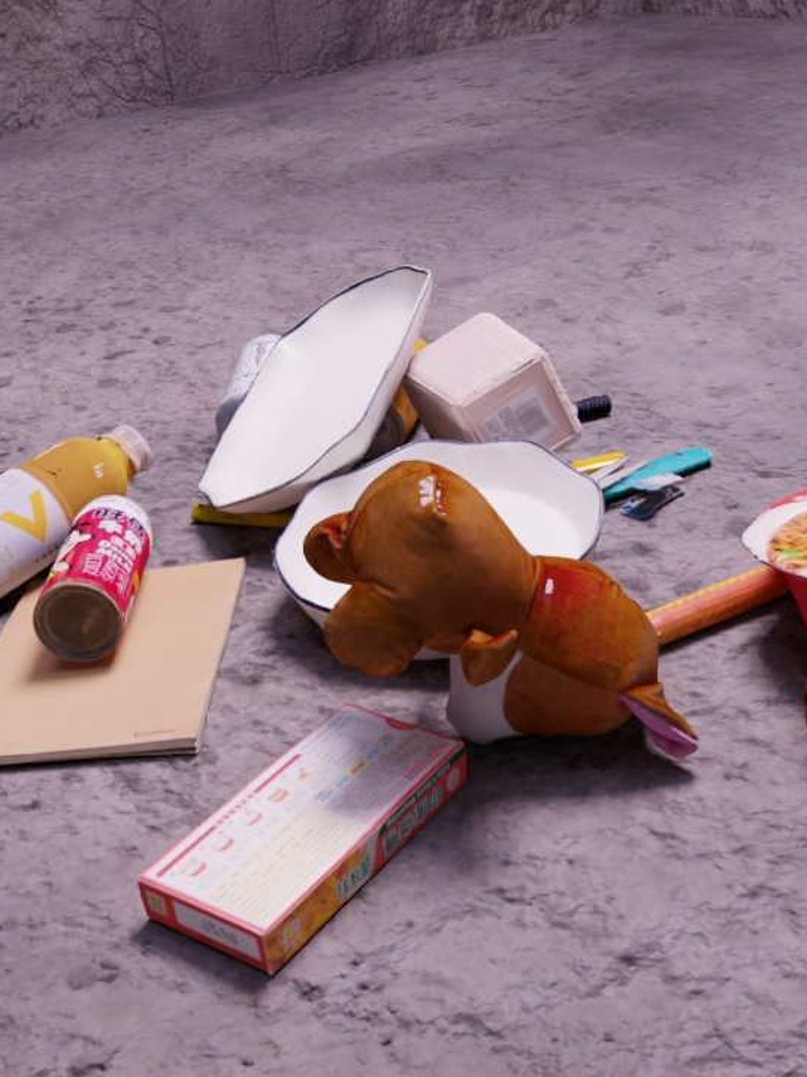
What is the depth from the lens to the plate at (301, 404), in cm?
100.9
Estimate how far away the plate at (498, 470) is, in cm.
85.8
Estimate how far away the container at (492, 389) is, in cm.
99.5
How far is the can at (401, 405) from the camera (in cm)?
110.7
